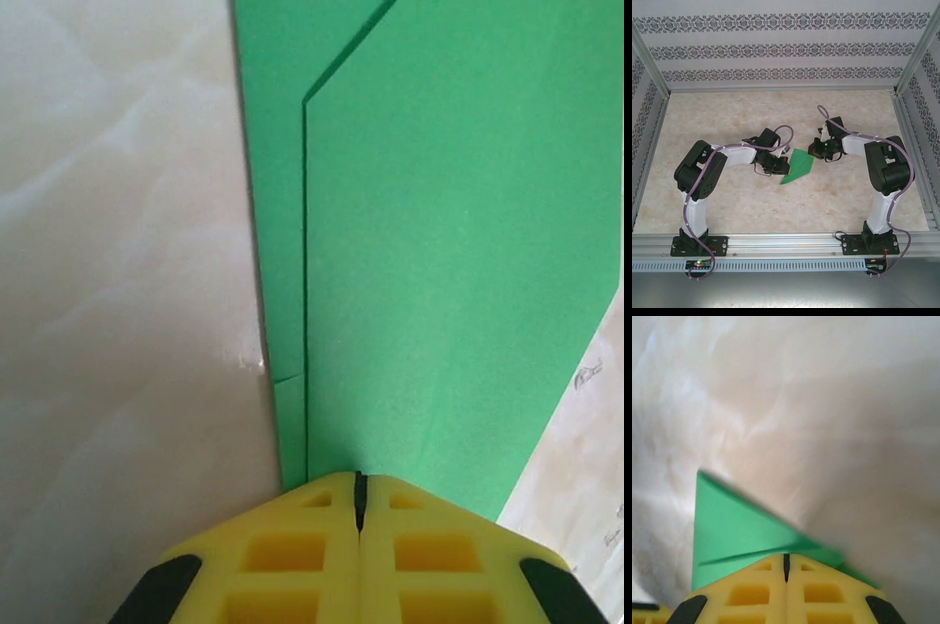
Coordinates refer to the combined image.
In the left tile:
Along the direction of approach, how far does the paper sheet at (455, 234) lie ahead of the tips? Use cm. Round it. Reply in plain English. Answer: Moving straight along its axis, the tool tip reaches the level of the paper sheet at (455, 234) after 2 cm.
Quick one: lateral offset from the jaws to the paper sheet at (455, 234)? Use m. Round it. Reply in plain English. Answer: The lateral shift required before the jaws line up with the paper sheet at (455, 234) is 0.02 m right.
